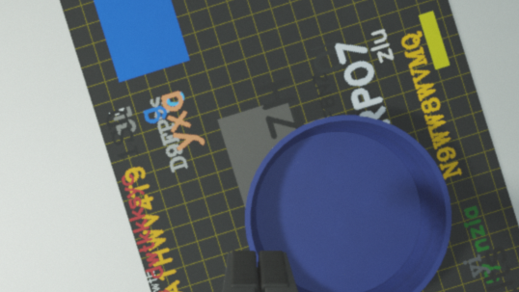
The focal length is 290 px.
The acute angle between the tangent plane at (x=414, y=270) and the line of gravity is 14 deg.
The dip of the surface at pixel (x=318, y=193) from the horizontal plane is 0 deg.
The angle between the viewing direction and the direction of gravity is 6 deg.
